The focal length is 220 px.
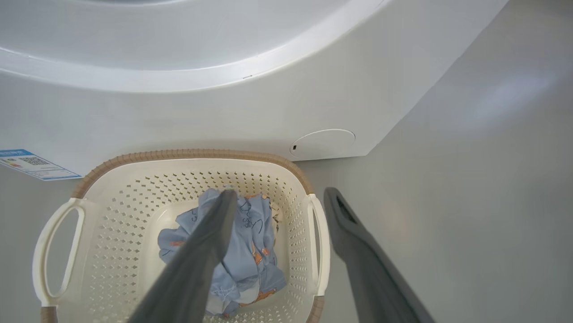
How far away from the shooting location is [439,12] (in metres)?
0.162

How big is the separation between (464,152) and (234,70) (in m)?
0.541

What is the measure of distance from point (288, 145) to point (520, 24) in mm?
1112

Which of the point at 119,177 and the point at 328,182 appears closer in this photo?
the point at 119,177

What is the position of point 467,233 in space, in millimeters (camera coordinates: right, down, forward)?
(346, 145, 409)

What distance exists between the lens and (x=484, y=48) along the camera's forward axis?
0.677 metres

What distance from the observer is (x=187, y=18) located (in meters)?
0.163

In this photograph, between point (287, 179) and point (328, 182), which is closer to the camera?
point (287, 179)

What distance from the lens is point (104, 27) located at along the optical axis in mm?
158

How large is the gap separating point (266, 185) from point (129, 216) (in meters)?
0.200

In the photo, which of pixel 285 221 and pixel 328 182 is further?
pixel 328 182

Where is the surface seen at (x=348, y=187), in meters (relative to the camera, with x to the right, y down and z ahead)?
(0.121, 0.058, 0.427)

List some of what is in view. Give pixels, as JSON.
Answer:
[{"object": "blue label", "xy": [31, 163]}]

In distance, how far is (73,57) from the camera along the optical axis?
0.570 feet

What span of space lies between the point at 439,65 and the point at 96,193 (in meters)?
0.407

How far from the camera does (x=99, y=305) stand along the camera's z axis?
247 millimetres

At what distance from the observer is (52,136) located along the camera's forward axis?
0.787ft

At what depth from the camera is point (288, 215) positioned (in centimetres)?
33.3
